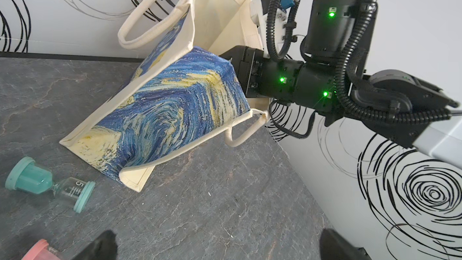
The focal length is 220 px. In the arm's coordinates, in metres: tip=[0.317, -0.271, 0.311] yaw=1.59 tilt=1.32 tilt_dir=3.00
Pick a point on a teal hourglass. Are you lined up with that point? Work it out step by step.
Teal hourglass: at (49, 188)
Going straight down, the gripper lands: below the image
Offset right in the image ≈ -0.110 m
Offset up in the image ≈ 0.128 m
Image right, in the arm's axes = (cos(yaw), sin(yaw)) = (cos(1.59), sin(1.59)) = (-0.019, 1.000)
Image up, in the arm's axes = (-sin(yaw), cos(yaw)) = (-1.000, -0.019)
Move = offset right · image right + offset up · image up = -0.110 · (-0.019, 1.000) + 0.128 · (-1.000, -0.019) = (-0.126, -0.112) m
New position = tip + move = (0.317, -0.271) + (-0.126, -0.112) = (0.191, -0.383) m
Distance to move = √((-0.126)² + (-0.112)²) = 0.169 m
Lined up (within 0.02 m)? 0.169 ≥ 0.02, so no
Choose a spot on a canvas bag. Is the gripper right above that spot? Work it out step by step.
Canvas bag: at (177, 104)
Going straight down, the gripper lands: below the image
Offset right in the image ≈ 0.009 m
Offset up in the image ≈ 0.204 m
Image right, in the arm's axes = (cos(yaw), sin(yaw)) = (cos(1.59), sin(1.59)) = (-0.019, 1.000)
Image up, in the arm's axes = (-sin(yaw), cos(yaw)) = (-1.000, -0.019)
Move = offset right · image right + offset up · image up = 0.009 · (-0.019, 1.000) + 0.204 · (-1.000, -0.019) = (-0.204, 0.005) m
New position = tip + move = (0.317, -0.271) + (-0.204, 0.005) = (0.113, -0.266) m
Distance to move = √((-0.204)² + 0.005²) = 0.204 m
Lined up (within 0.02 m)? 0.204 ≥ 0.02, so no
